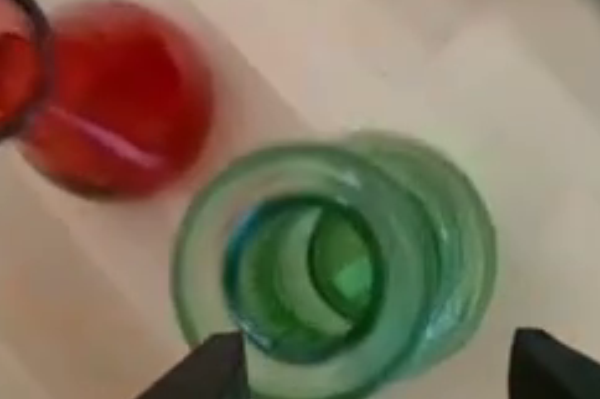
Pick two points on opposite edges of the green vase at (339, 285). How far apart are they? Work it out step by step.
Actual size ≈ 5.0 cm
Edges: (293, 145), (374, 389)
Apparent size = √((374 − 293)² + (389 − 145)²) = 257 px
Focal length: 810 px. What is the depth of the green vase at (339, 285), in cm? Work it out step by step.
Depth = focal length × actual size / apparent size = 810 × 5.0 / 257 = 15.8 cm
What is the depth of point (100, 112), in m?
0.239
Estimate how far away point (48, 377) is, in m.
0.313
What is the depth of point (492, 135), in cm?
27.7
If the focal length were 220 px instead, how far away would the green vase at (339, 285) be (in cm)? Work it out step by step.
Depth = focal length × actual size / apparent size = 220 × 5.0 / 257 = 4.3 cm
